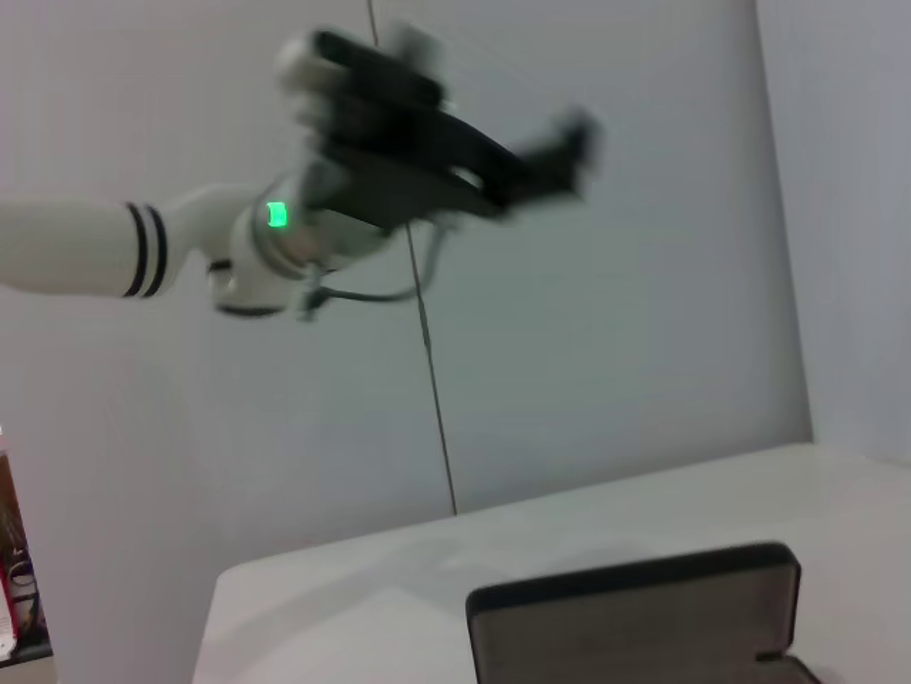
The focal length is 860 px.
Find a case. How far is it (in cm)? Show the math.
Pixel: (638, 616)
Endpoints: (466, 612), (796, 612)
Size in pixels = 796 - 466 = 330 px
Actual size ≈ 16.7 cm
Depth = focal length · actual size / size in pixels = 860 · 16.7 / 330 = 43.5 cm
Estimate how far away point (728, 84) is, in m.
0.85
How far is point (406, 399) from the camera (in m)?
0.82
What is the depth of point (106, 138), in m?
0.75
